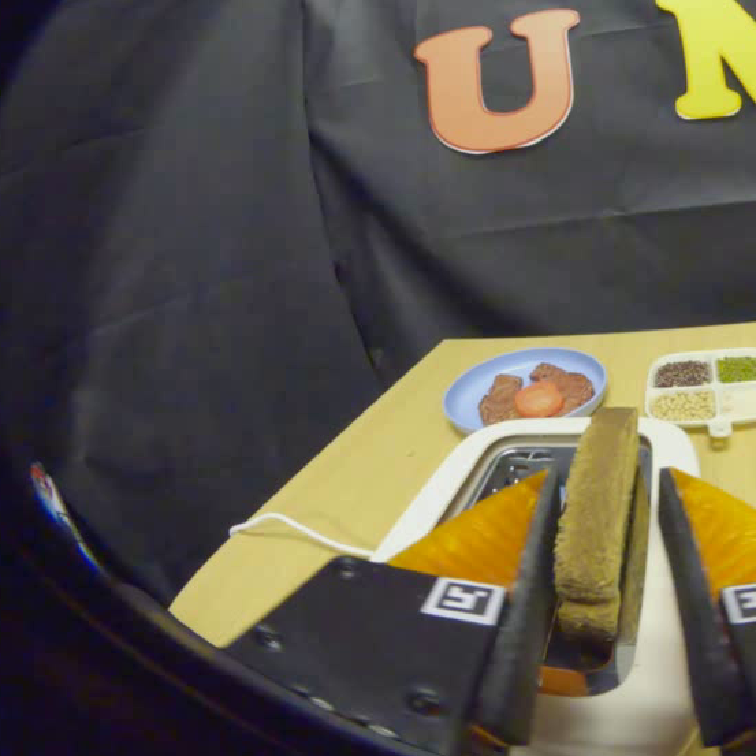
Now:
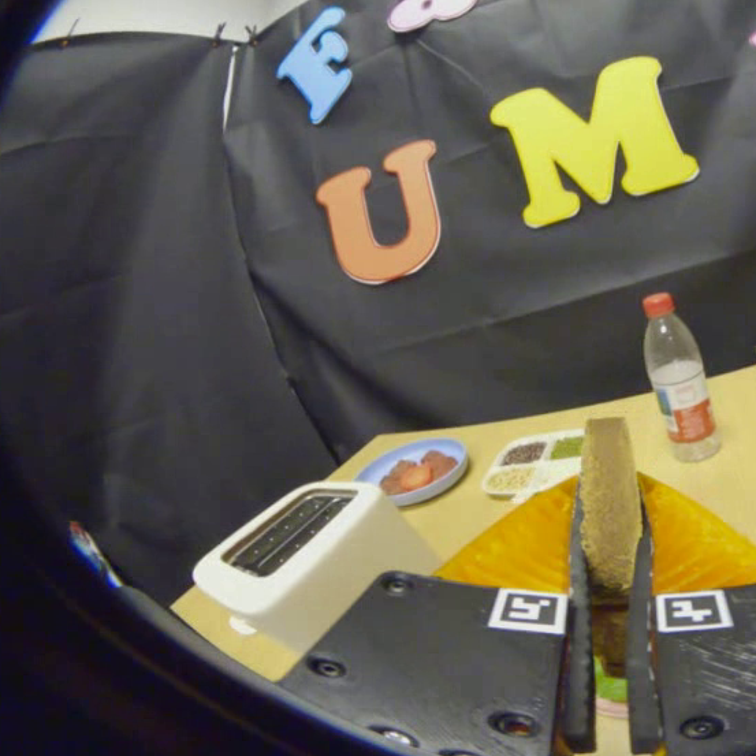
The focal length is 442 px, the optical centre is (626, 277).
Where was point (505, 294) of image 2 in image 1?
[640, 189]
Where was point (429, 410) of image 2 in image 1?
[514, 312]
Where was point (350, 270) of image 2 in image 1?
[445, 135]
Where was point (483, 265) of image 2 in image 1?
[616, 150]
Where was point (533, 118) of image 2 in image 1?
[705, 10]
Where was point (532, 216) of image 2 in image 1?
[686, 107]
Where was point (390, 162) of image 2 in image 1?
[519, 25]
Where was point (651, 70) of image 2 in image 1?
out of view
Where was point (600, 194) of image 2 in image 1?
out of view
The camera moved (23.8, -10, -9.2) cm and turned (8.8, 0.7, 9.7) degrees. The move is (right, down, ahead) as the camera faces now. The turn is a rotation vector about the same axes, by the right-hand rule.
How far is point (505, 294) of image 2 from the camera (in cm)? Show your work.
Match in image 1: (640, 189)
Lens distortion: too large to triangulate
Depth by eye ≈ 85.9 cm
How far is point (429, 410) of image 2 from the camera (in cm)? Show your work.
Match in image 1: (514, 312)
Lens distortion: too large to triangulate
Depth by eye ≈ 87.2 cm
